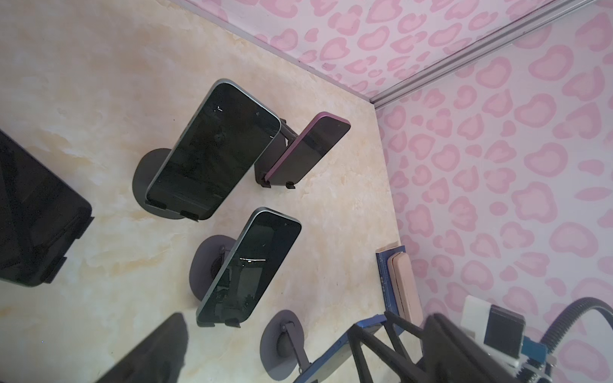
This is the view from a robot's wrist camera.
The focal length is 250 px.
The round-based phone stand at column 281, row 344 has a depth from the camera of 38.4cm.
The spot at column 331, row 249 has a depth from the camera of 51.6cm.
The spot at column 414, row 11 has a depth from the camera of 51.3cm.
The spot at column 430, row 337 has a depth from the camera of 9.3cm.
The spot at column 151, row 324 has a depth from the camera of 27.9cm.
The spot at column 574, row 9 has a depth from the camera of 53.6cm.
